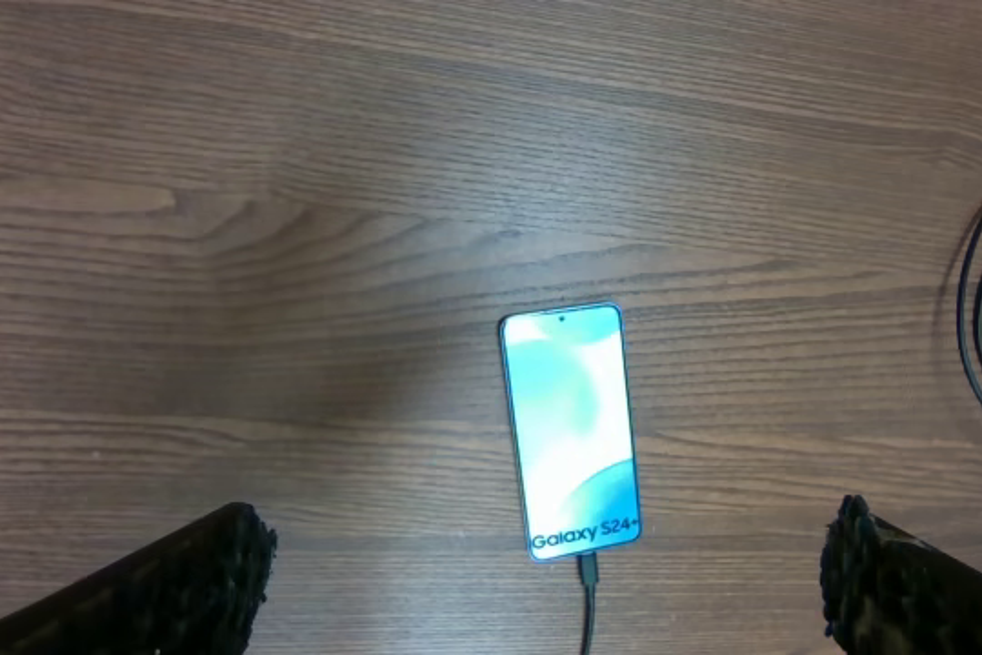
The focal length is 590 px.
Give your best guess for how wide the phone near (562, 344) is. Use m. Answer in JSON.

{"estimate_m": 0.075}

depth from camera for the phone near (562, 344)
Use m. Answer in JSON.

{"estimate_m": 0.361}

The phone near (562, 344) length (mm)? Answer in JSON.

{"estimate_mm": 158}

